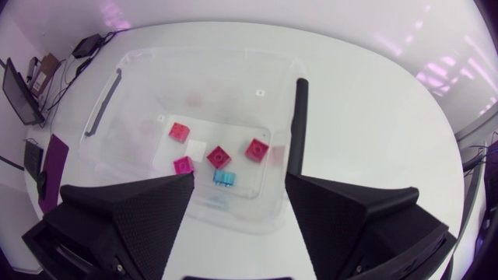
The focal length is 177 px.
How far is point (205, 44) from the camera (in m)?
0.462
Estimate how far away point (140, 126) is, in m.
0.380
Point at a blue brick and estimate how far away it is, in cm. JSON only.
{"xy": [225, 178], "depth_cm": 26.7}
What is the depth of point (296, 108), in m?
0.156
